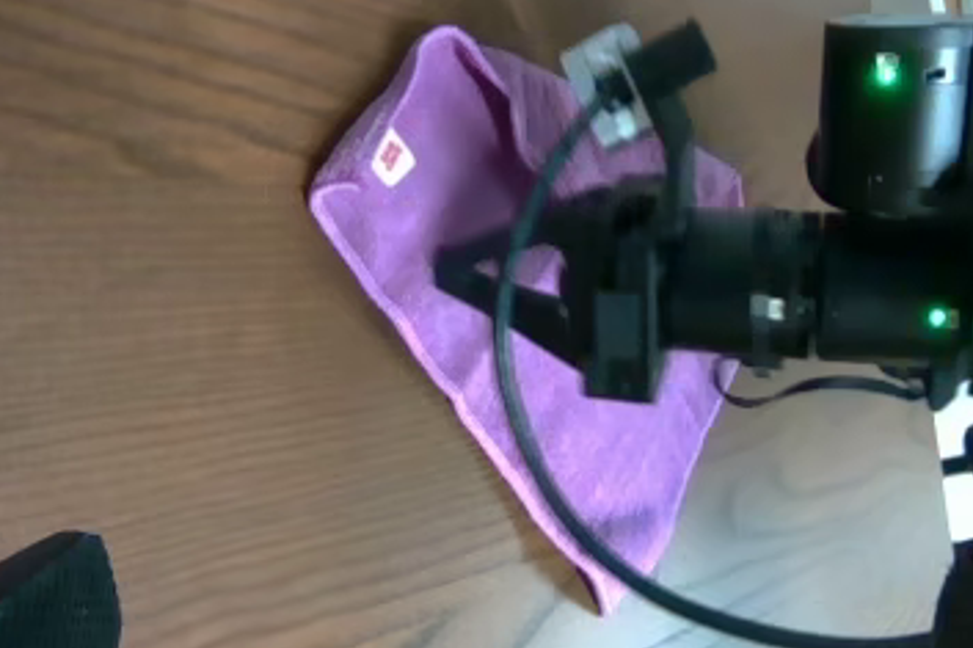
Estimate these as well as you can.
**Question:** Is the straight-line separation between the white tag @ column 390, row 164 and the gripper's fingertips at most 50 cm?
A. Yes
B. No
**Answer:** A. Yes

**Question:** Is the lilac cloth @ column 450, row 139 at a distance of more than 80 cm from the gripper's fingertips, in a straight line?
A. Yes
B. No
**Answer:** B. No

